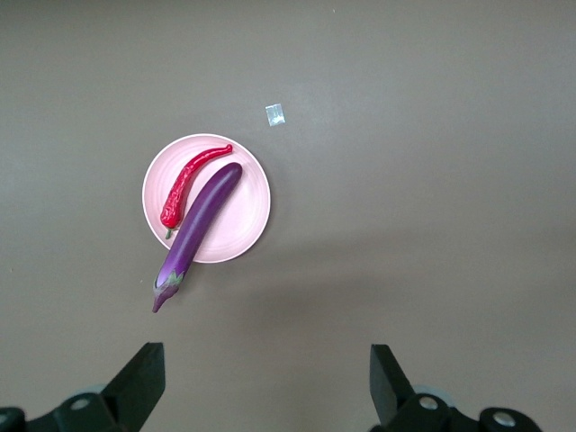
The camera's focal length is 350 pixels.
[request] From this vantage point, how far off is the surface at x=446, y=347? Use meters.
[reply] Approximately 0.573 m
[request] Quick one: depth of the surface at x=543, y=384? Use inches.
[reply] Approximately 22.6 in
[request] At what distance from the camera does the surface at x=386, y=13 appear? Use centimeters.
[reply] Approximately 51.0 cm
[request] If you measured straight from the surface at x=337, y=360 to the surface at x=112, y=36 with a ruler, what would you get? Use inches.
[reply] Approximately 24.7 in
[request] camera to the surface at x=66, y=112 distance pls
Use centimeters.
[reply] Approximately 54.7 cm
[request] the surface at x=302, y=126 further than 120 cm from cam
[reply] No
